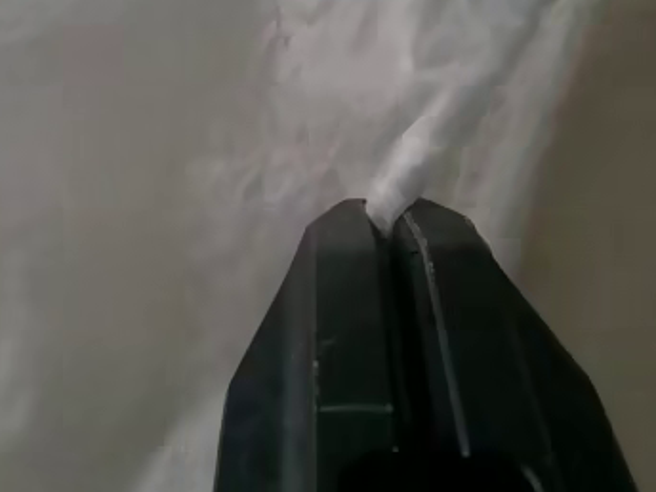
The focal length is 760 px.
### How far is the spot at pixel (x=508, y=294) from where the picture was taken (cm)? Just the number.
7.2

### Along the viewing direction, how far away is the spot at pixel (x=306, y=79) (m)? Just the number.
0.118

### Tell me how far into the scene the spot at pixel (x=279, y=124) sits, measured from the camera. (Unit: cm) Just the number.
11.5

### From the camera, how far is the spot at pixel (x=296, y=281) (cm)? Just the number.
7.6

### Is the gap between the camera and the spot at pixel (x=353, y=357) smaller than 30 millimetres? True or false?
false

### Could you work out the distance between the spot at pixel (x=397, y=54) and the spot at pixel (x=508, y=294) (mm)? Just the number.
55

